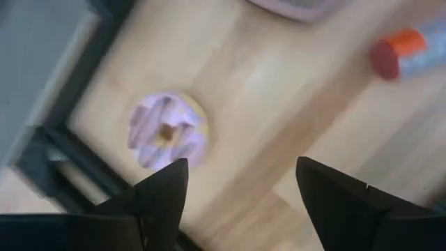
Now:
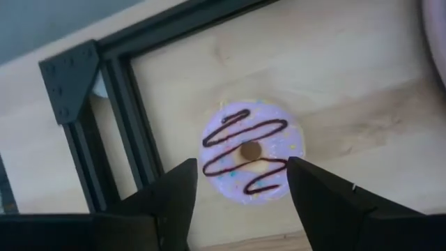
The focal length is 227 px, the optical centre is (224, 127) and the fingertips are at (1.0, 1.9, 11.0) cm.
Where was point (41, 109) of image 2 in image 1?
[30, 197]
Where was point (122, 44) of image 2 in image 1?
[50, 117]
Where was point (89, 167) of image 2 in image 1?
[74, 208]
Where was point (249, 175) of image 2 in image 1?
[171, 148]
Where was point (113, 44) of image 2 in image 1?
[46, 121]
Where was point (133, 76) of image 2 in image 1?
[73, 133]
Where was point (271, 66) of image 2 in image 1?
[156, 65]
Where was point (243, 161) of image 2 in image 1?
[161, 142]
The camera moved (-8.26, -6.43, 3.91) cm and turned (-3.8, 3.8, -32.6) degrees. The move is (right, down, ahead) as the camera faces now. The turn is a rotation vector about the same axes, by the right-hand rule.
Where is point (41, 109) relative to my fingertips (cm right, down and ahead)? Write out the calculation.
Same point in image 1: (30, 197)
Lens distortion: small
Without the rotation = (30, 197) rotated by (3.8, -3.8, 32.6) degrees = (0, 59)
Parallax in y = 59 − 109 = -50 px
Pixels from centre = 59 − 127 = -68 px
Depth = (focal length × move down − pixels from centre × move ahead) / parallax = (227 × (-6.43) − (-68) × 3.91) / (-50) = (-1459.61 − (-265.88)) / (-50) = -1193.73 / (-50) = 23.9 cm
Right of the camera ≈ -19.6 cm
Down from the camera ≈ -2.0 cm
Offset = (right, down, depth) − fingertips = (-19.6, -2.0, 23.9) − (1.0, 1.9, 11.0) = (-20.6, -3.9, 12.9) cm
Would closing now pinch that exact spot? no
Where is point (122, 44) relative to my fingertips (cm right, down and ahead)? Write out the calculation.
Same point in image 1: (50, 117)
Lens distortion: small
Without the rotation = (50, 117) rotated by (3.8, -3.8, 32.6) degrees = (62, -2)
Parallax in x = 62 − 122 = -60 px
Pixels from centre = 62 − 224 = -162 px
Depth = (focal length × move right − pixels from centre × move ahead) / parallax = (227 × (-8.26) − (-162) × 3.91) / (-60) = (-1875.02 − (-633.42)) / (-60) = -1241.6 / (-60) = 20.7 cm
Right of the camera = (x − centre x) × depth / focal length = (122 − 224) × 20.7 / 227 = -9.3 cm
Down from the camera = (y − centre y) × depth / focal length = (44 − 127) × 20.7 / 227 = -7.6 cm
Offset = (right, down, depth) − fingertips = (-9.3, -7.6, 20.7) − (1.0, 1.9, 11.0) = (-10.3, -9.5, 9.7) cm
Would closing now pinch that exact spot? no
